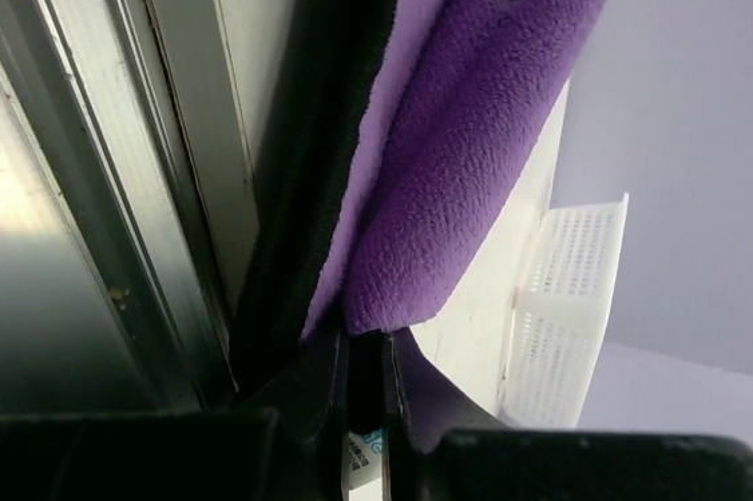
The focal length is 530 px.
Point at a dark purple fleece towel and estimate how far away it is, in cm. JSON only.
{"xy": [518, 15], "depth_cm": 14.0}
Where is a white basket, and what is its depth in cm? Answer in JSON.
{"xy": [563, 299], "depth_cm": 61.2}
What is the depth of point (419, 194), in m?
0.128
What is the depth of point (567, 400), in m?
0.705
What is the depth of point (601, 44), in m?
0.690
